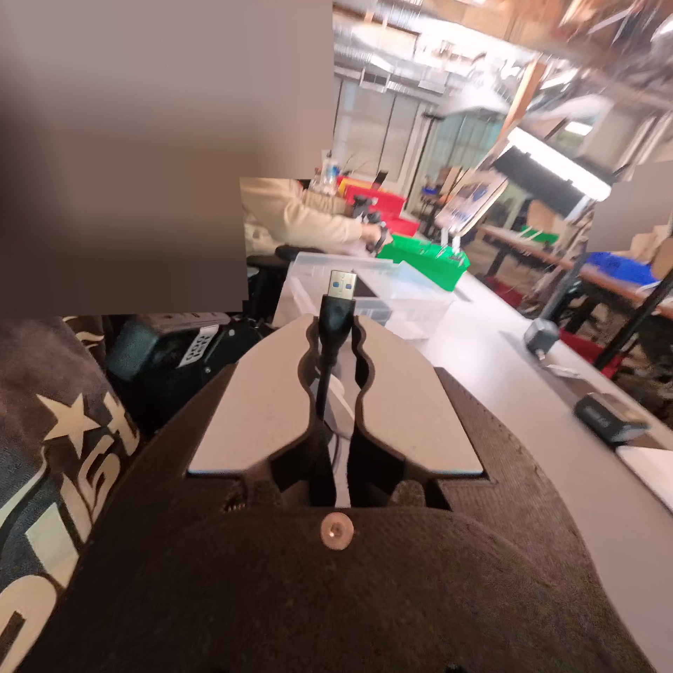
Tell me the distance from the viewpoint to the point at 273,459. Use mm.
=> Approx. 66 millimetres
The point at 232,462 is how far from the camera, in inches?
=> Approx. 2.5 inches
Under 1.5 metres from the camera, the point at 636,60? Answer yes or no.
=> No
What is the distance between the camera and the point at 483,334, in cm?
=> Approx. 71.4 centimetres
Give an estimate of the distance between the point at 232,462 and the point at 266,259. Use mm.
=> Approx. 979 millimetres
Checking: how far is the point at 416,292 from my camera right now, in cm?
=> Approx. 68.6 centimetres
